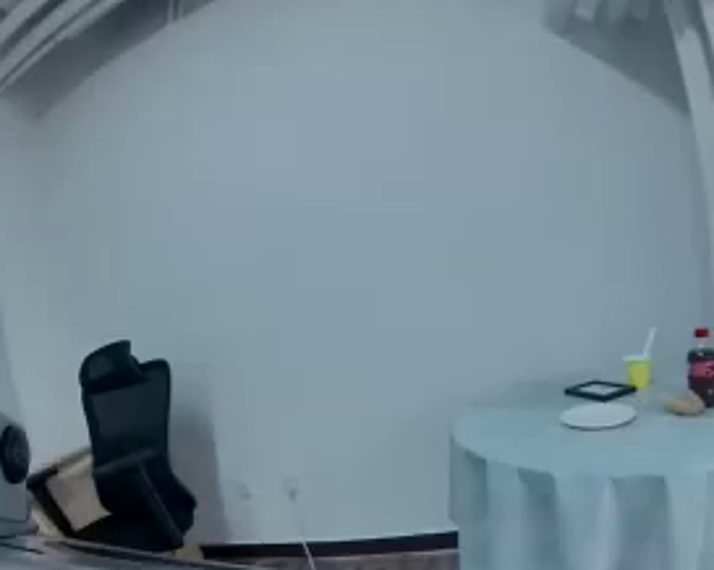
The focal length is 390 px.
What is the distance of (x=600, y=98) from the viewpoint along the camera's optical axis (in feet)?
4.23

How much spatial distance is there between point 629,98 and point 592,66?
0.18 m

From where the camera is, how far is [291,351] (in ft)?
5.25

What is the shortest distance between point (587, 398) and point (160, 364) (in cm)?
149.3

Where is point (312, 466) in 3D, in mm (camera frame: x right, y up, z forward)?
(-212, -732, 1551)

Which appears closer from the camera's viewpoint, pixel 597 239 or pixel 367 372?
pixel 597 239

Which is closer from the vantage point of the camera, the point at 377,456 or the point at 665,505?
the point at 665,505

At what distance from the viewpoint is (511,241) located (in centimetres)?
135.8

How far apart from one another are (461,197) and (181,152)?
3.998 ft

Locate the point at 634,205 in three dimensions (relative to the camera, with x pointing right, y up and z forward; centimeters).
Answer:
(94.7, 34.5, 122.8)

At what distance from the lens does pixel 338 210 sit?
1565 millimetres

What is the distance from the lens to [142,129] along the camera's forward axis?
190.0cm

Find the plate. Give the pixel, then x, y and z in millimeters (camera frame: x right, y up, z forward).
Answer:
(597,414), at (478, -241, 664)

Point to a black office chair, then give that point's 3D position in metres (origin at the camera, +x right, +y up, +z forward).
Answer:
(126,443), at (-0.930, -0.550, 1.445)

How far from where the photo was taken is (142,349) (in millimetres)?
1846

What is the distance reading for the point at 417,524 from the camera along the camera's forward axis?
1.39 metres

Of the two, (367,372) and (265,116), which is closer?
(367,372)

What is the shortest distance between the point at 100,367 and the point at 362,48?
5.142ft

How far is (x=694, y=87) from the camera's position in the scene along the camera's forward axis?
90.2cm
